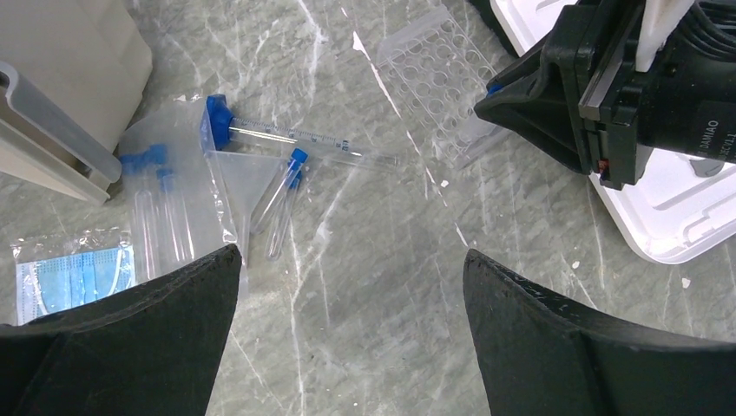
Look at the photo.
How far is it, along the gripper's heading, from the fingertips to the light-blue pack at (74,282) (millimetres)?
69 mm
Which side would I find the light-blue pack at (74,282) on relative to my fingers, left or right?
Left
